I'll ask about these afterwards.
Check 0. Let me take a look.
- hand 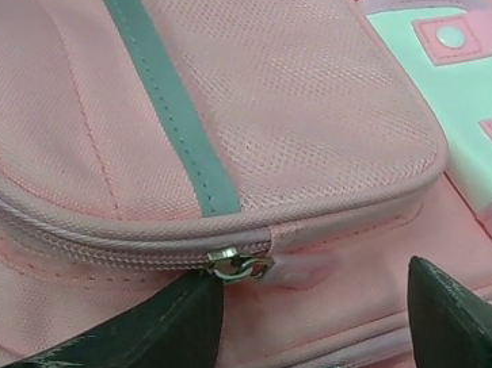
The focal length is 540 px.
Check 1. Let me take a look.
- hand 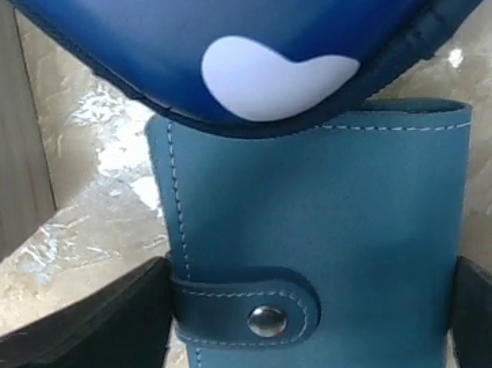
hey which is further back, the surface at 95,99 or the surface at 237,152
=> The surface at 95,99, by depth.
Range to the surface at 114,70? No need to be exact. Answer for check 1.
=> Looks like 10 cm.
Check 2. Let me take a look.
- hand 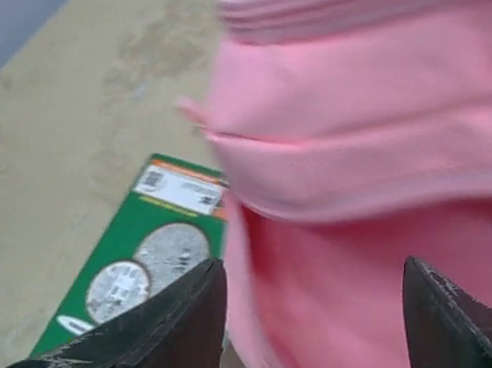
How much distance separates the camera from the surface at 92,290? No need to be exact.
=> Somewhere near 37 cm.
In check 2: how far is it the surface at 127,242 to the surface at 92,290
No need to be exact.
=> My estimate is 4 cm.
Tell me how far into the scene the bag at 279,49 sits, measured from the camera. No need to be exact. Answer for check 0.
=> Somewhere near 17 cm.
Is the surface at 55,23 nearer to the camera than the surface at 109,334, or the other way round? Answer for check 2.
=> the surface at 109,334
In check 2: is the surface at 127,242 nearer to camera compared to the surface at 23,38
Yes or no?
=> Yes.
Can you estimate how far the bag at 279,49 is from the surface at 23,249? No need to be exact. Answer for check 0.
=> About 9 cm.
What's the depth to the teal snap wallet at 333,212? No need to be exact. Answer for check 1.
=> The teal snap wallet at 333,212 sits about 11 cm away.
